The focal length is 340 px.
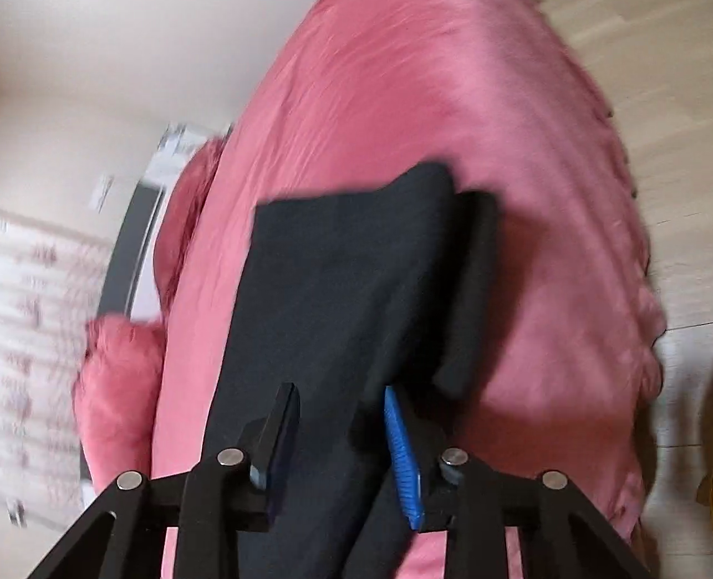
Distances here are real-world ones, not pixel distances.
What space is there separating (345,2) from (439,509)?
2.193 feet

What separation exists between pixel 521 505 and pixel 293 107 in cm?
50.7

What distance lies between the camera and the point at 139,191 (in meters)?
1.800

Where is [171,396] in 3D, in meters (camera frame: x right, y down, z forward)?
(-0.443, 0.258, 0.714)

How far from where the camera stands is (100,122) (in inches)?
69.42

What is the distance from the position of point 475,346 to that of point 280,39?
6.065ft

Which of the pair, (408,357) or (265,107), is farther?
(265,107)

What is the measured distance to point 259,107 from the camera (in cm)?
70.1

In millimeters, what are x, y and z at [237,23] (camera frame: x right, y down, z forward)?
(-578, -1346, 1268)

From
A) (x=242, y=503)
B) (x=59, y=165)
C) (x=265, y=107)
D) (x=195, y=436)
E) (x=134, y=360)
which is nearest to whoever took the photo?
(x=242, y=503)

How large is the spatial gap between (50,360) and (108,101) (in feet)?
5.952

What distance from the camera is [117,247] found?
5.526ft

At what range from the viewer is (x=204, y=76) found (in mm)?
1609

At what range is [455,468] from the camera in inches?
2.82

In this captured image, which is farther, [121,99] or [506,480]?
[121,99]

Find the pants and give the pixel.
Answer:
(347, 289)

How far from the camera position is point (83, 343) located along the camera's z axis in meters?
1.505

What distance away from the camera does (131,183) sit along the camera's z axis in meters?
1.864
